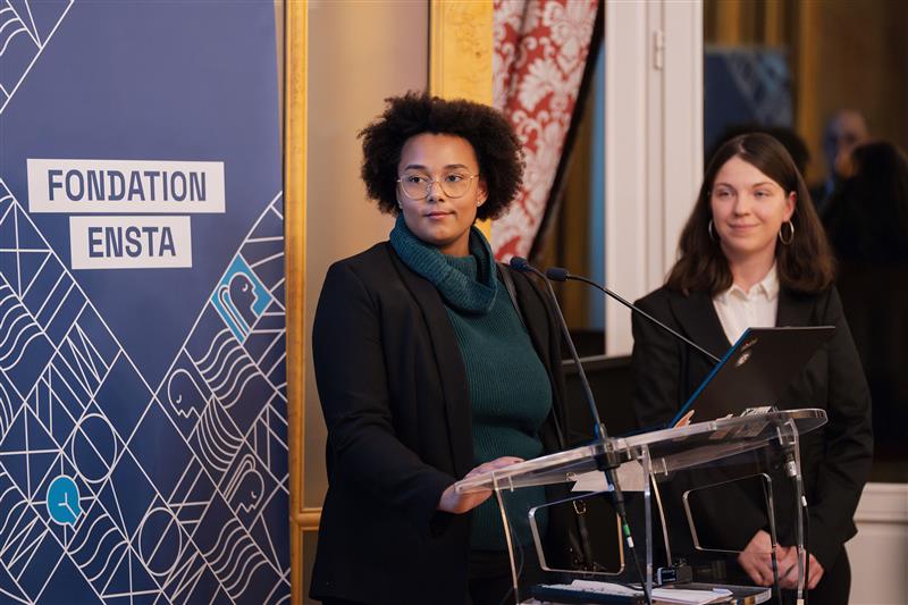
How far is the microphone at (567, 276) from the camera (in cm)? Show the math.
Edges: (546, 270), (720, 359)
Real size across the line of sight ~ 37.8 cm
Size in the image = sqrt((720 - 546)**2 + (359 - 270)**2) = 195 px
Focal length ~ 2280 px
Depth = focal length * real size / size in the image = 2280 * 37.8 / 195 = 442.0 cm
